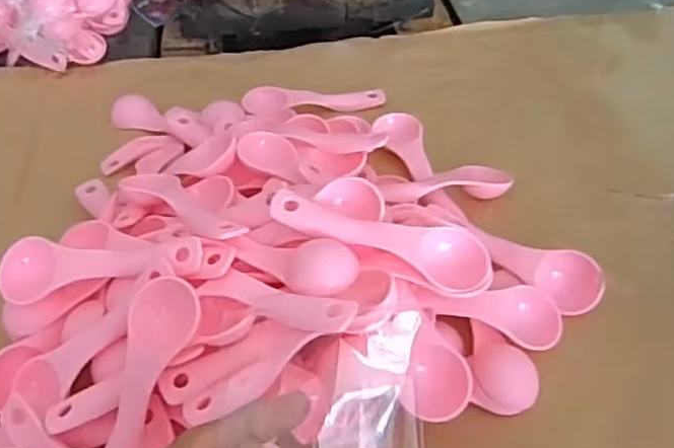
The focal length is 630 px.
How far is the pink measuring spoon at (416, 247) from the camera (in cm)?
31.5
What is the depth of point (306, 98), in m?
0.50
